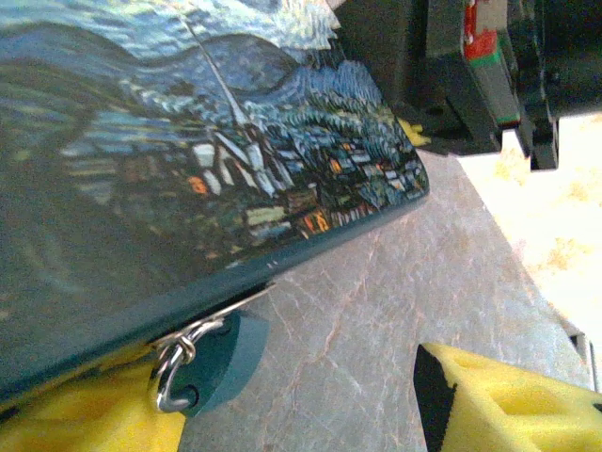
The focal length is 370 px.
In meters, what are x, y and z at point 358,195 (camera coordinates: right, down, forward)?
(0.014, -0.007, 0.086)

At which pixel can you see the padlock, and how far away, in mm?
(233, 360), 80 mm

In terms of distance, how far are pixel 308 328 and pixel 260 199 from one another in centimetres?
10.4

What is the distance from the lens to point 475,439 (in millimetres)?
60

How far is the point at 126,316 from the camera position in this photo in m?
0.044

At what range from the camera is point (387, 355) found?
183 millimetres

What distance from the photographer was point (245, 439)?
11.5cm

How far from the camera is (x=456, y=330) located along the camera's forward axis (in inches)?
9.72

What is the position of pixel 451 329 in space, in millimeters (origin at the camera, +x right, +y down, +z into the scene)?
(102, 67, 242)

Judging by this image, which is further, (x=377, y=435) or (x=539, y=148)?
(x=377, y=435)

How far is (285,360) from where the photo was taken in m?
0.140

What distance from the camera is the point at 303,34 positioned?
3.81 inches

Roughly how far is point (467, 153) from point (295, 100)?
0.288 ft

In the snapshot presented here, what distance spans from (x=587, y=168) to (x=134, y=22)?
56.0 centimetres

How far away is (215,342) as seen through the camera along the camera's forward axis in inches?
3.26

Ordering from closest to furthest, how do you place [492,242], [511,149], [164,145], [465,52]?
[164,145] < [465,52] < [492,242] < [511,149]

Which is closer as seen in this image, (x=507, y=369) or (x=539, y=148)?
(x=507, y=369)

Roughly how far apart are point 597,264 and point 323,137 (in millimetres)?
551
